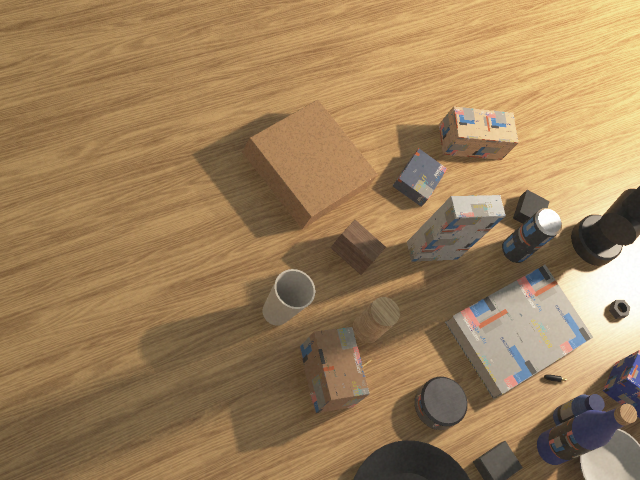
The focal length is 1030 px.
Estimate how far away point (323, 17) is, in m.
2.010
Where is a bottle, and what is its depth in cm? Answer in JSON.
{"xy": [577, 407], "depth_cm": 174.3}
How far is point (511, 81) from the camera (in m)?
2.097
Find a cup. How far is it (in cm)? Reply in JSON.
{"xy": [291, 293], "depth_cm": 169.9}
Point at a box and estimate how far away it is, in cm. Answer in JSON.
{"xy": [334, 369], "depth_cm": 162.5}
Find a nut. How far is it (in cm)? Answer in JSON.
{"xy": [623, 307], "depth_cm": 194.5}
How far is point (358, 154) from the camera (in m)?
1.839
